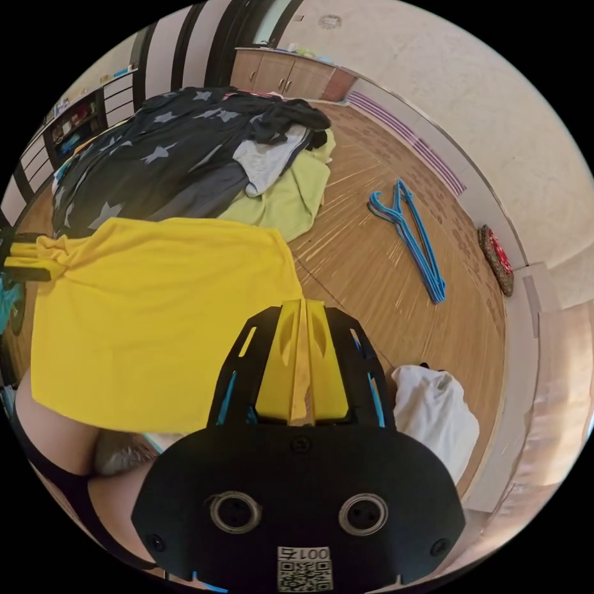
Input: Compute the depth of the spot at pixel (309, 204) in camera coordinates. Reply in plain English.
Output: That's 30.3 centimeters.
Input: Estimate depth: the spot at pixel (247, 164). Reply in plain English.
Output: 27.1 centimeters from the camera.
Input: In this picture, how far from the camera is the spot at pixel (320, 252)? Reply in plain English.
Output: It's roughly 31.1 centimeters from the lens.
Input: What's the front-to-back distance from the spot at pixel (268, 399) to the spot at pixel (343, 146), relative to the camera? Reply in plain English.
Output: Roughly 47.5 centimeters.
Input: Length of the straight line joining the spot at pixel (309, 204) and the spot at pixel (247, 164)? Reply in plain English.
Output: About 13.9 centimeters, straight-line.
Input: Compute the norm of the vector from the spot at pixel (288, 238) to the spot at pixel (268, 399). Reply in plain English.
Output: Straight line: 26.3 centimeters.
